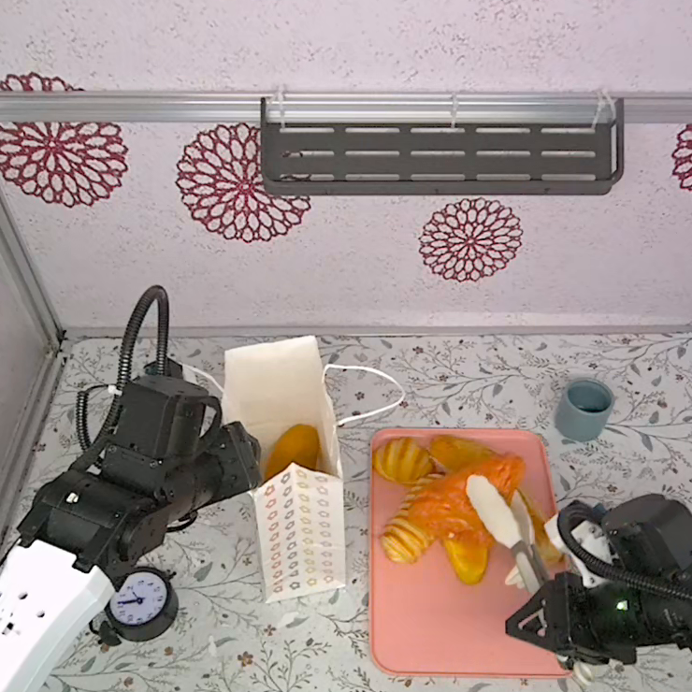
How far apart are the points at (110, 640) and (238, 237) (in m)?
0.64
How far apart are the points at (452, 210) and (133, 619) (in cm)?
75.7
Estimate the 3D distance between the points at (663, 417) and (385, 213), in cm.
55.5
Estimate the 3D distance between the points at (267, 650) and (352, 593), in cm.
13.2
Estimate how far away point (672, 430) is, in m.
1.11
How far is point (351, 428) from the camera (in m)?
1.10
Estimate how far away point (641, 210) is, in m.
1.10
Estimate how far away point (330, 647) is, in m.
0.89
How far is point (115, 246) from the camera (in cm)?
114.1
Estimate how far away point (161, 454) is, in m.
0.55
